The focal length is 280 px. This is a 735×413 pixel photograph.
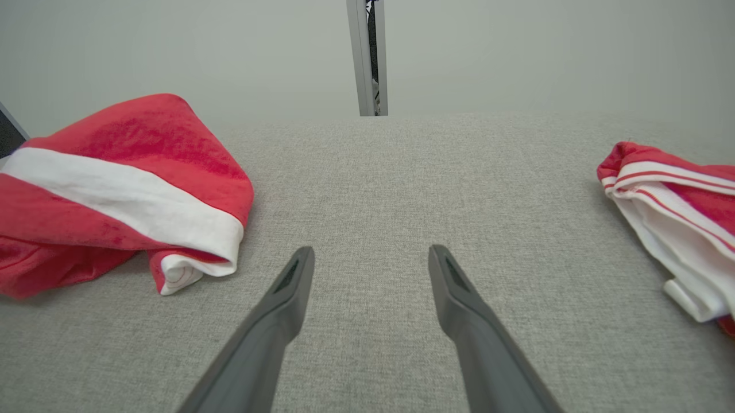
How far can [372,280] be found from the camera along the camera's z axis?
16.4cm

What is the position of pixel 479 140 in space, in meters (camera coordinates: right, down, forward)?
(0.111, -0.087, 0.281)

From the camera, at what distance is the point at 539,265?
16.3 centimetres

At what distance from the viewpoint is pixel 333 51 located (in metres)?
0.585

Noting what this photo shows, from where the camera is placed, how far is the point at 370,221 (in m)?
0.199

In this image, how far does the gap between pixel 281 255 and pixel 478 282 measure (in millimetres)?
121

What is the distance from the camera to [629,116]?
0.322 metres

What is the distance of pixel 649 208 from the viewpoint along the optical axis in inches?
6.33

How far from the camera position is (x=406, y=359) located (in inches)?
5.20

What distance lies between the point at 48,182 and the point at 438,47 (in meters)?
0.622

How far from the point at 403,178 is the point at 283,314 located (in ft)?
0.584

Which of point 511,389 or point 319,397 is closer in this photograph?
point 511,389

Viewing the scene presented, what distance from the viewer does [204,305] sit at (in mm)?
161

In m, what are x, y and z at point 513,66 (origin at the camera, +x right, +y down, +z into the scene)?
(0.293, -0.326, 0.563)

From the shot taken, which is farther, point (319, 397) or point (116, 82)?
point (116, 82)

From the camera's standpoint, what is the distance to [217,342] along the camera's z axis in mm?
145

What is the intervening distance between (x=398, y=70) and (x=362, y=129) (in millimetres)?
357

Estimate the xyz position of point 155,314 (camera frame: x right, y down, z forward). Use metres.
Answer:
(-0.122, 0.050, 0.160)

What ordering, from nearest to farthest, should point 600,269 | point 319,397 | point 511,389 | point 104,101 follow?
point 511,389, point 319,397, point 600,269, point 104,101

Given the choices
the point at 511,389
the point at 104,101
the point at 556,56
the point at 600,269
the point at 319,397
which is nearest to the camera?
the point at 511,389

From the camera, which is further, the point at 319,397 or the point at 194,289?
the point at 194,289

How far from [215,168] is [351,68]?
50.4 centimetres

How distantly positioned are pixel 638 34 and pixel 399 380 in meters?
0.745
